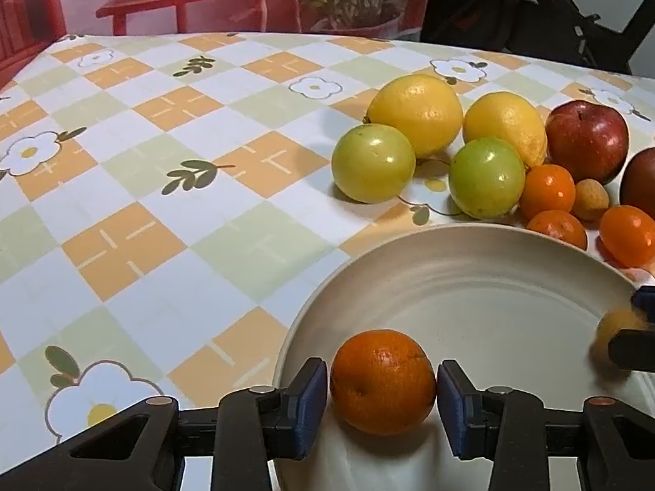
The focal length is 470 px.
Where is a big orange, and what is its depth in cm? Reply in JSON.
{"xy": [383, 388], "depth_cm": 14.9}
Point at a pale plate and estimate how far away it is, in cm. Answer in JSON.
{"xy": [512, 304], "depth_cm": 22.8}
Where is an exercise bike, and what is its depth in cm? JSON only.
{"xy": [477, 7], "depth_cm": 124.2}
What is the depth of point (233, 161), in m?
0.288
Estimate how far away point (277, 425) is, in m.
0.101
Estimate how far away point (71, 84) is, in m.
0.345
